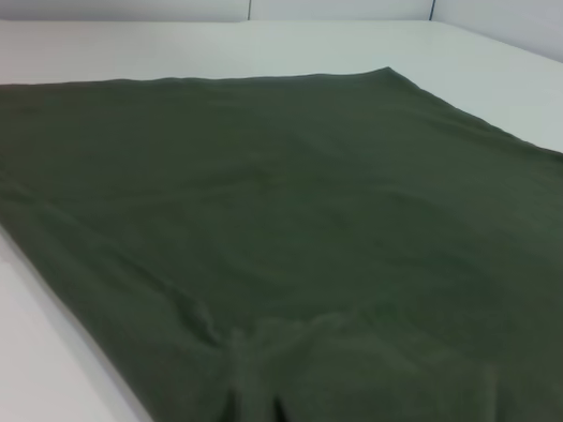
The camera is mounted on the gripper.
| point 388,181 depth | 51.1 cm |
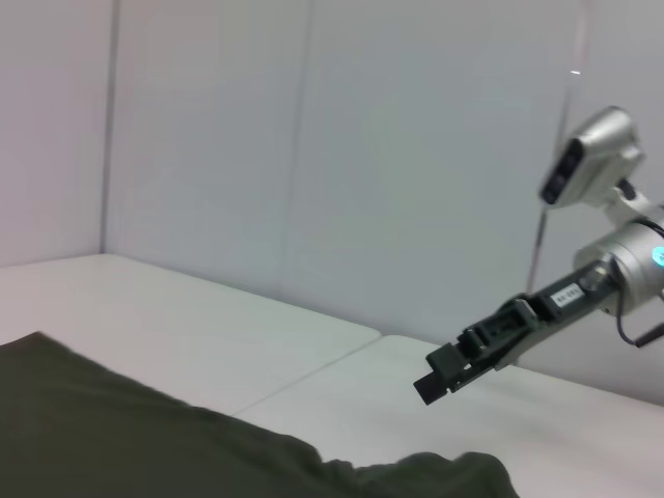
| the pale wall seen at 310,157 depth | 96.5 cm |
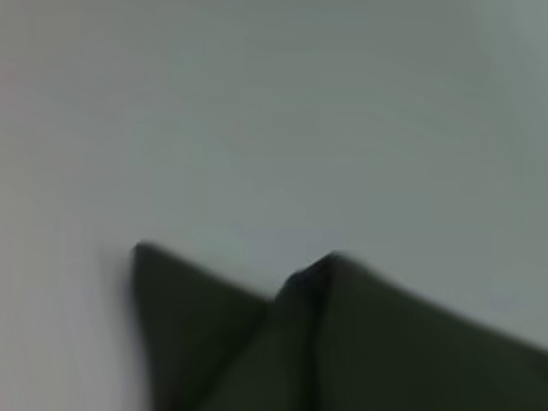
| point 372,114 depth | 55.4 cm |
